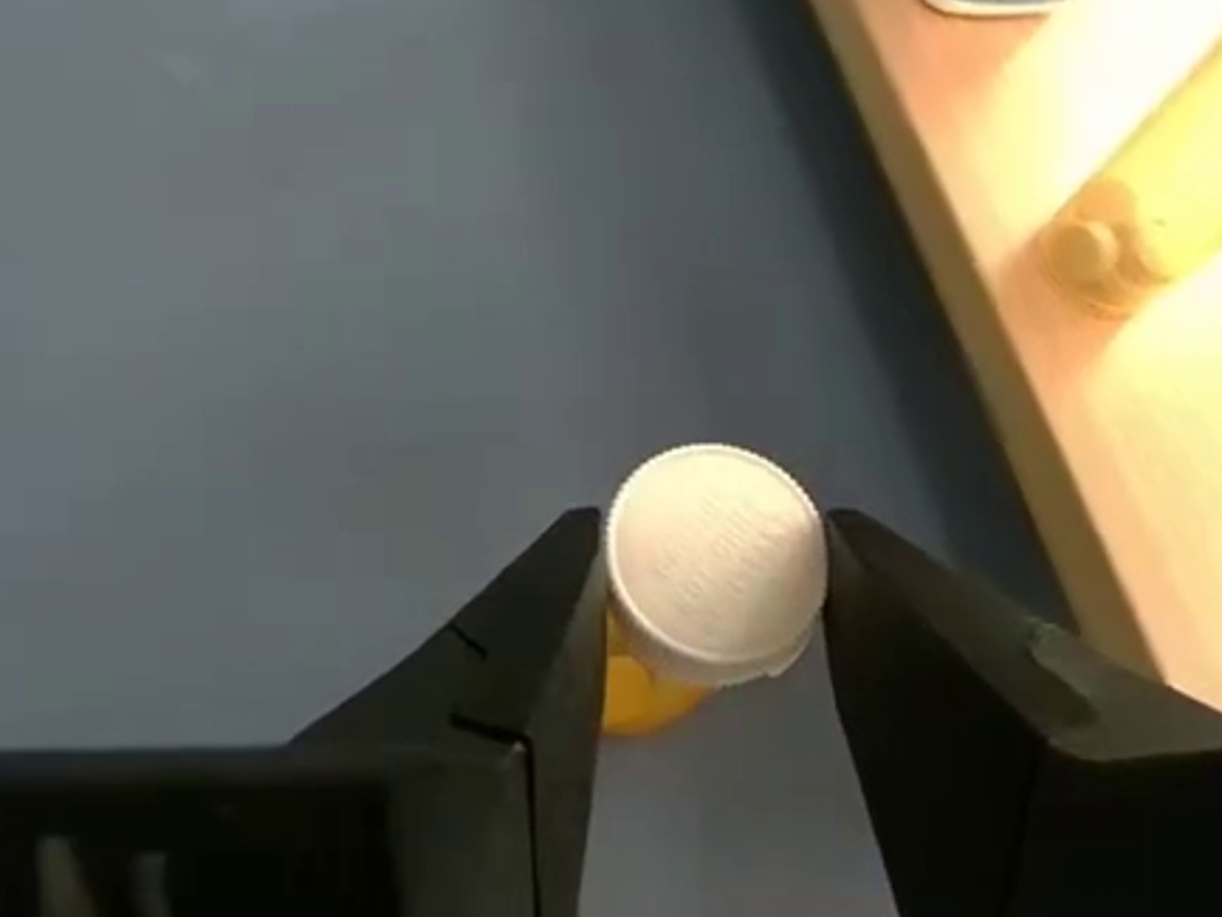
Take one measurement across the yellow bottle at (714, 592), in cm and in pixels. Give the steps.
Physical span ~ 2.9 cm
Endpoints: (714, 444), (714, 692)
Apparent span = 692 - 444 = 248 px
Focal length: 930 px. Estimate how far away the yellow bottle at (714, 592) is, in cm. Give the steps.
Depth = focal length * physical span / apparent span = 930 * 2.9 / 248 = 10.9 cm
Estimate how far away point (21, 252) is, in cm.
17.6
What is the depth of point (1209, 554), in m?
0.143
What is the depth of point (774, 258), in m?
0.211
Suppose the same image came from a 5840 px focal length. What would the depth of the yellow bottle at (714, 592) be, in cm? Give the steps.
Depth = focal length * physical span / apparent span = 5840 * 2.9 / 248 = 68.3 cm
